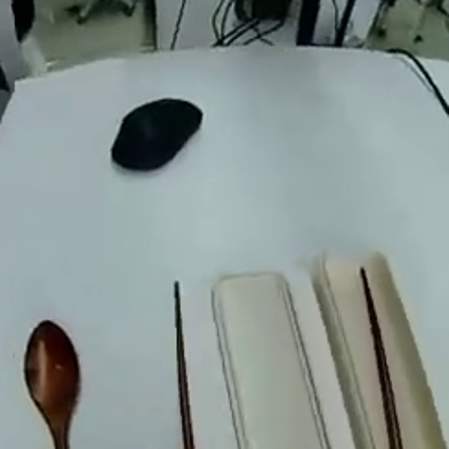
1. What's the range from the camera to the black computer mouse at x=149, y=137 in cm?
32 centimeters
